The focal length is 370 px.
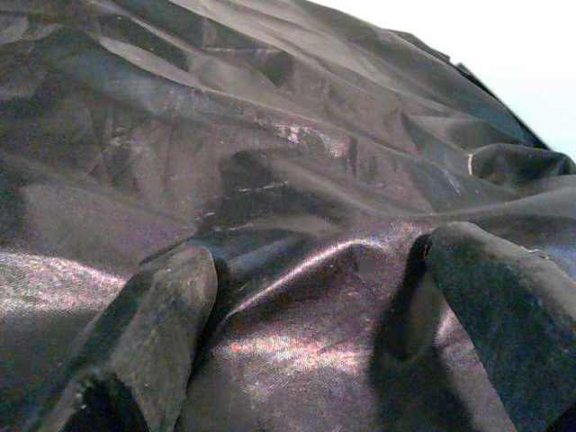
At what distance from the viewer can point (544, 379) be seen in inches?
2.40

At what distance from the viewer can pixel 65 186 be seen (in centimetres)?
10.9

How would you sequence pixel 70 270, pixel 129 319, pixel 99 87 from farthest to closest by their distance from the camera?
pixel 99 87
pixel 70 270
pixel 129 319

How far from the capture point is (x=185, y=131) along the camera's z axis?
13.4 centimetres

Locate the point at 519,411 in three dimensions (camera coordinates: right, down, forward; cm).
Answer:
(4.0, 3.5, 6.5)

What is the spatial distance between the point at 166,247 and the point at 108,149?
4.3 centimetres

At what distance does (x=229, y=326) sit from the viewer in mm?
95

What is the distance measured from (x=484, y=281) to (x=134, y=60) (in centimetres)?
15.4

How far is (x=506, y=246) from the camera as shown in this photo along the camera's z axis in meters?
0.08

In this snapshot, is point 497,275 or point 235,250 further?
point 235,250

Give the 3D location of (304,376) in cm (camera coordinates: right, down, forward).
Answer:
(0.3, 4.1, 9.3)

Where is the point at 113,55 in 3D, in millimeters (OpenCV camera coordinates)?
(-74, -67, 154)

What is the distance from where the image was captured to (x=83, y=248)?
0.327ft

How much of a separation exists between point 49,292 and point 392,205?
0.358ft

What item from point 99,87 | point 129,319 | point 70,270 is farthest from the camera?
point 99,87

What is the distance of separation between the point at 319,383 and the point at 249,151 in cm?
8.3

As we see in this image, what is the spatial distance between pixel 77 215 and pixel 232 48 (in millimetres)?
130

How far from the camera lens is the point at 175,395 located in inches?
2.88

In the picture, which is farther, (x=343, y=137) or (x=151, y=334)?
(x=343, y=137)

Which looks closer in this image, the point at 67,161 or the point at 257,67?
the point at 67,161

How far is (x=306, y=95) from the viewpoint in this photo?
0.18m

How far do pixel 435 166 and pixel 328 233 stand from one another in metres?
0.09

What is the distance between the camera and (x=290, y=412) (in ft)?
0.29
